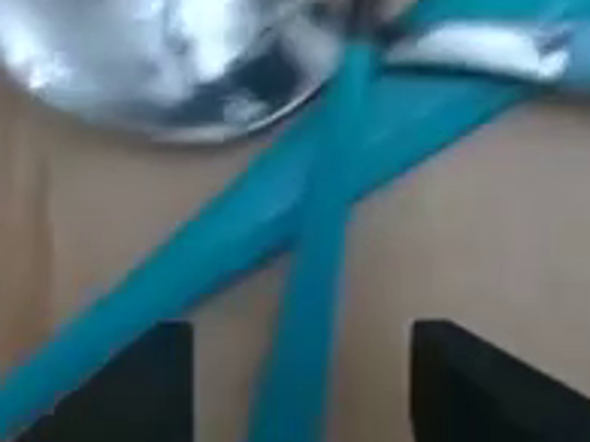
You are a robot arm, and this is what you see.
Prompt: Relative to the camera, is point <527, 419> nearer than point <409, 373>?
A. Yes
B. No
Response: A

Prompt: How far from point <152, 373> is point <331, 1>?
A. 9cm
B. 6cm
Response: B

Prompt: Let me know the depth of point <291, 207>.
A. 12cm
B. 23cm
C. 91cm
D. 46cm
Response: A

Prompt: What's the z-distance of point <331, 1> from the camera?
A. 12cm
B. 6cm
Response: A

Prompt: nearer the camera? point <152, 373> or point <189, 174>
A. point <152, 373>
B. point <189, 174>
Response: A

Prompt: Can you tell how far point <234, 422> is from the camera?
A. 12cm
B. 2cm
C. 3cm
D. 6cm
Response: A

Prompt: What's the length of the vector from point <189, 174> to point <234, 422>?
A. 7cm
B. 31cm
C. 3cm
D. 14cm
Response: C

